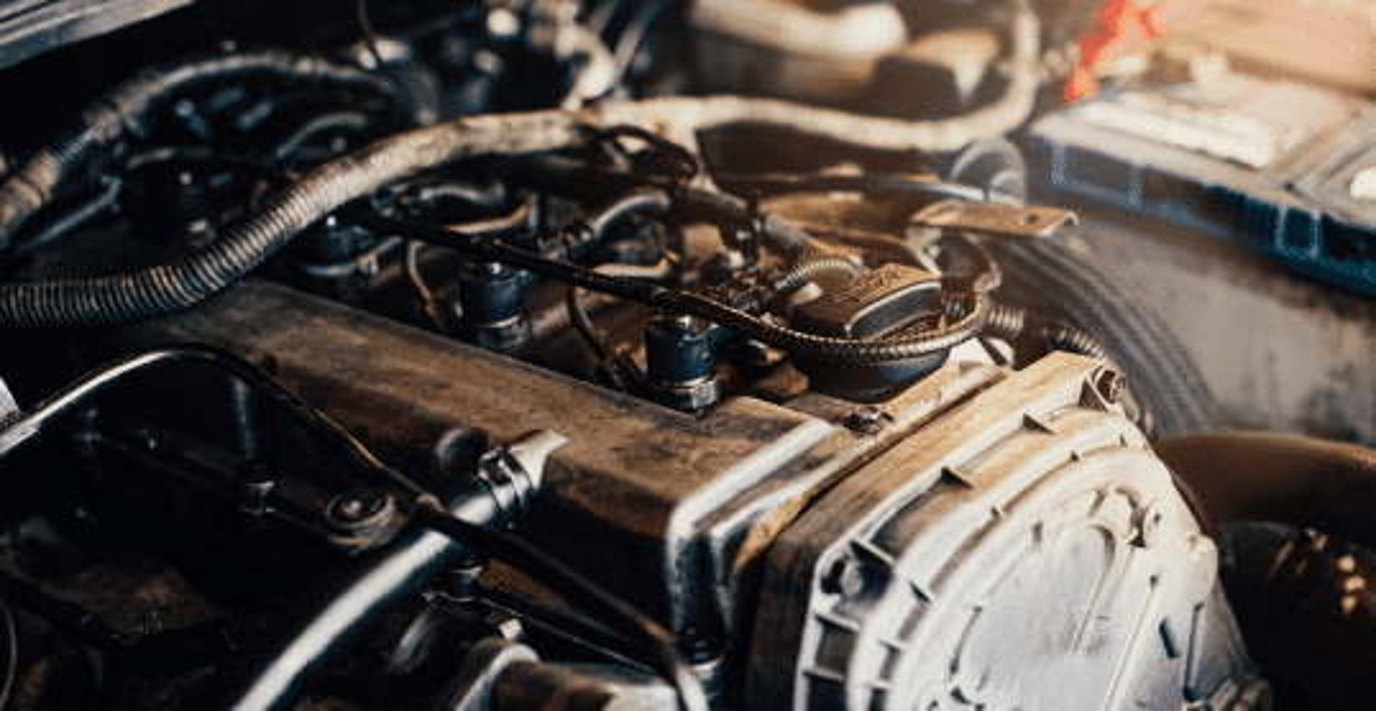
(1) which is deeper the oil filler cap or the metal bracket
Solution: The metal bracket.
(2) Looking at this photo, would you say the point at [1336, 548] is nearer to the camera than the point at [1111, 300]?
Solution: Yes.
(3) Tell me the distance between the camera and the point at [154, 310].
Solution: About 0.738 m.
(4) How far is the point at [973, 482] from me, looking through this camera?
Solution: About 0.603 m.
